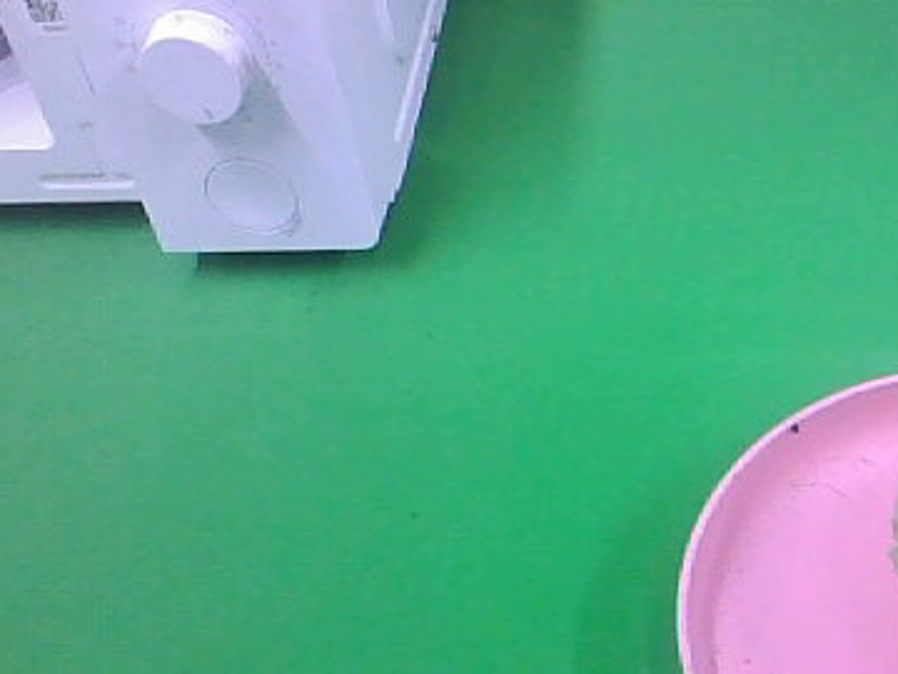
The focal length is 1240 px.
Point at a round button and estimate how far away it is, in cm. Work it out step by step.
Position in the image: (195, 63)
Edge pixels: (172, 114), (220, 18)
Span in pixels = sqrt((220 - 172)**2 + (114 - 18)**2) = 107 px
True span ~ 3.8 cm
Distance = focal length * true span / span in pixels = 1240 * 3.8 / 107 = 44.0 cm
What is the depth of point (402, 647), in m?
0.401
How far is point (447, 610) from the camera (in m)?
0.409
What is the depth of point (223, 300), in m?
0.514
